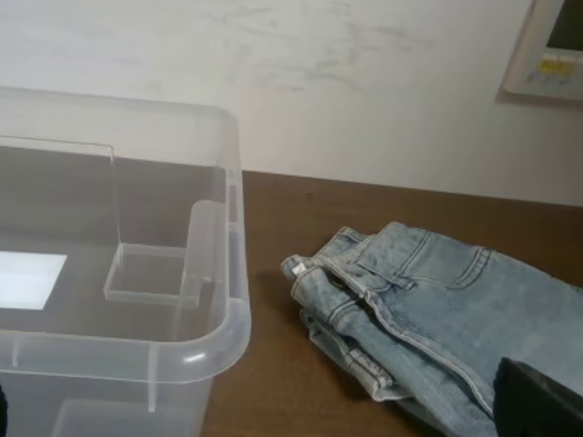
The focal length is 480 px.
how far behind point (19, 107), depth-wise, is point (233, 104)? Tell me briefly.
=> My estimate is 25.3 cm.
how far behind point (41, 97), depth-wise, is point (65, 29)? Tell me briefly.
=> My estimate is 18.6 cm.
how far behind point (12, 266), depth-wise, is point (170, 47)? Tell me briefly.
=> My estimate is 18.8 cm.
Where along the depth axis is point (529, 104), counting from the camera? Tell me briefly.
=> Depth: 62.2 cm.
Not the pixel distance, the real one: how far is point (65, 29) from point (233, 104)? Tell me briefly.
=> I get 21.7 cm.
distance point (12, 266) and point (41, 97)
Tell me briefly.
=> roughly 14.0 cm
